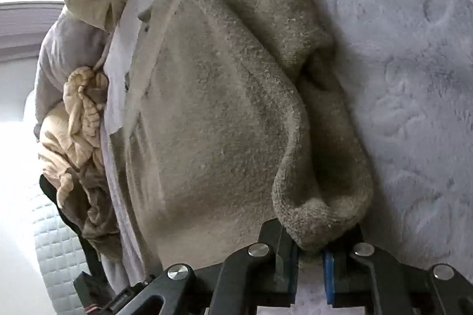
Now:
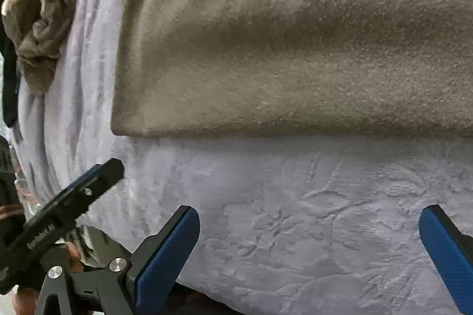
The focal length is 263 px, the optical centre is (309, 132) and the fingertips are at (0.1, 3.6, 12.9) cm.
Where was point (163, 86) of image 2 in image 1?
[161, 256]
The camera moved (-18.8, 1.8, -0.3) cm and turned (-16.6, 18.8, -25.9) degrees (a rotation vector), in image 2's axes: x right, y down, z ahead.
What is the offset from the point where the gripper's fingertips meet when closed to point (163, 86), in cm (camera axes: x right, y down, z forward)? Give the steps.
Same point in image 1: (161, 256)
Lens distortion: too large to triangulate
Depth ≈ 22.1 cm
Right of the camera ≈ -14.0 cm
Down from the camera ≈ -4.3 cm
Offset = (right, down, depth) − fingertips = (-14.0, -4.3, 22.1) − (0.1, 3.6, 12.9) = (-14.1, -7.9, 9.2) cm
Is that point where the fingertips would close? no
